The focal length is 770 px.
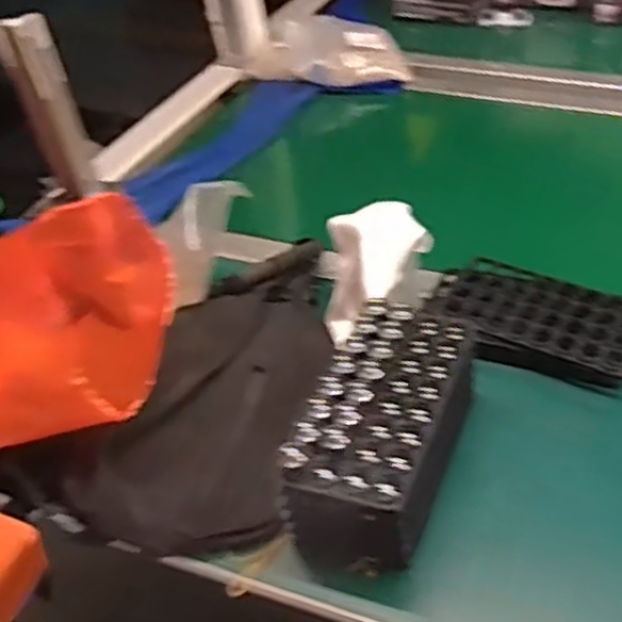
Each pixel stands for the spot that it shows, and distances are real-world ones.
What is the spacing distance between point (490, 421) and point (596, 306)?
0.17 meters

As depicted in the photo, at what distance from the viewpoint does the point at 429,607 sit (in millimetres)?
798

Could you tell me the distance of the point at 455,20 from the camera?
1.31 metres

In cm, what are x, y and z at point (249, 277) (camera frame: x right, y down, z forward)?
(-5.7, -3.4, 81.3)

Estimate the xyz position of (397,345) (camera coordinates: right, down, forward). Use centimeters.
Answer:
(7.5, 2.9, 63.5)

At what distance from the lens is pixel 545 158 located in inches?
53.58

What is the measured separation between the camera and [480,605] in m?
0.79

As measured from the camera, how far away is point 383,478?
54.6 centimetres

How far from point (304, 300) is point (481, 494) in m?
0.28

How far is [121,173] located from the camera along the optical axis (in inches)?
41.06

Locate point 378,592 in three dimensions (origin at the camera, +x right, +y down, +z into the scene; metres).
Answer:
(0.073, 0.290, 0.790)

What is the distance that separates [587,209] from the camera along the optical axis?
1.36 m

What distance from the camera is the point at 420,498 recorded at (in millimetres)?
570

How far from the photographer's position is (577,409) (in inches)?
30.26

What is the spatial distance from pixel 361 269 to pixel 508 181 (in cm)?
78.2
